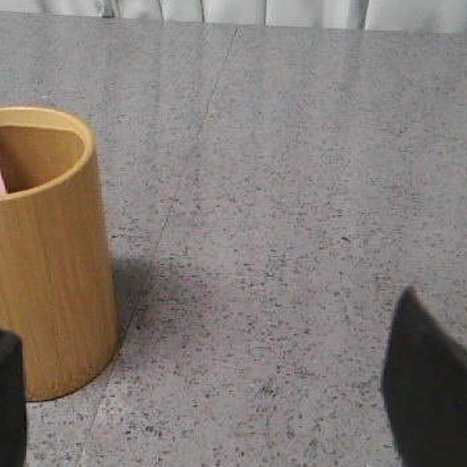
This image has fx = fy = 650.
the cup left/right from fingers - Left 75 mm.
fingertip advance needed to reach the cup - 157 mm.
